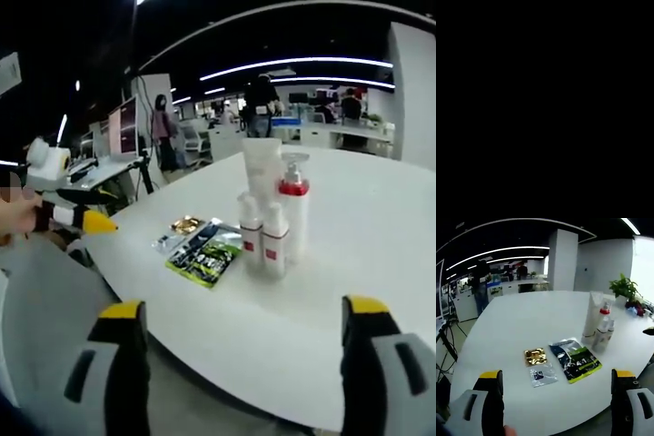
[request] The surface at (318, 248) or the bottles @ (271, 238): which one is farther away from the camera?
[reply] the surface at (318, 248)
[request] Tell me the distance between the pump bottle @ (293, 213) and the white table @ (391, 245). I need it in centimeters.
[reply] 22.8 centimeters
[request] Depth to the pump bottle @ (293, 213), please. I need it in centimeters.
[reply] 23.5 centimeters
